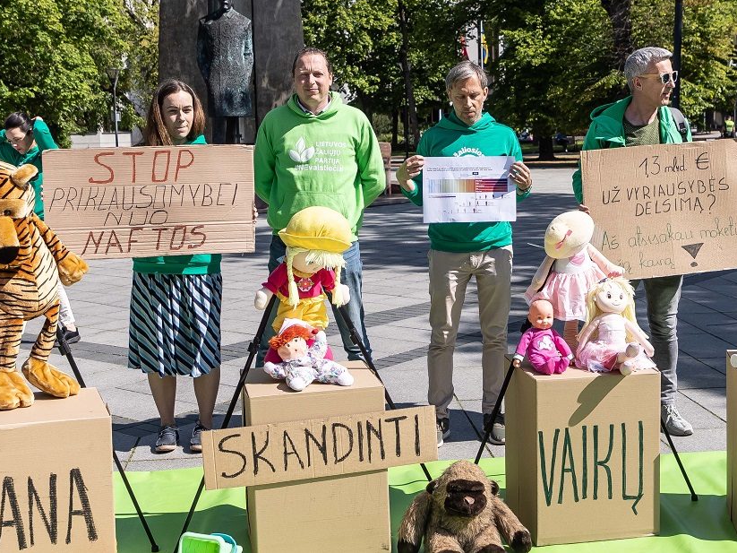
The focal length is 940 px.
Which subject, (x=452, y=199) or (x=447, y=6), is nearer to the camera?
(x=452, y=199)

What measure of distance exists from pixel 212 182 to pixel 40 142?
304 centimetres

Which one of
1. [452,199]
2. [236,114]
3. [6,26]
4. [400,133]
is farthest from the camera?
[400,133]

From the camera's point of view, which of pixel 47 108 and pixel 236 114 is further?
pixel 47 108

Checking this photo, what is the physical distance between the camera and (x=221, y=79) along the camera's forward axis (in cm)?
1419

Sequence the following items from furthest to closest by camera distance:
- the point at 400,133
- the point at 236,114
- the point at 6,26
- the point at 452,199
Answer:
the point at 400,133, the point at 6,26, the point at 236,114, the point at 452,199

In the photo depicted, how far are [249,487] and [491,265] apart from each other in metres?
1.93

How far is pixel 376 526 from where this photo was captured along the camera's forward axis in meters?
3.64

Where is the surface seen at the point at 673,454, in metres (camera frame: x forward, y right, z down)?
(4.47, 1.45, 0.85)

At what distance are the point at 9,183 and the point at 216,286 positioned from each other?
1.55m

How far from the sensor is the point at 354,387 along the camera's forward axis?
11.8 feet

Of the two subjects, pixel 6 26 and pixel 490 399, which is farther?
pixel 6 26

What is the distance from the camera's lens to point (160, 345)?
15.8ft

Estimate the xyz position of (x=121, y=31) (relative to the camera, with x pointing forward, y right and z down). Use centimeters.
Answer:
(3954, -1050, -1038)

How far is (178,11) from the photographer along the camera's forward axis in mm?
19060

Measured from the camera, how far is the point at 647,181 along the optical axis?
4389mm

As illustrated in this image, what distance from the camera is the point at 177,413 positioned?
565 cm

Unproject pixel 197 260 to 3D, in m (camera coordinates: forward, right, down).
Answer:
(4.78, -0.88, -0.08)

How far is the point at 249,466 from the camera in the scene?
3476mm

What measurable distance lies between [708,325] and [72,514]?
580 centimetres

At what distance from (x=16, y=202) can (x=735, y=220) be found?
3289mm

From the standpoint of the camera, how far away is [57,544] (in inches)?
134

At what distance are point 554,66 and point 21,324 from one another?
101 feet
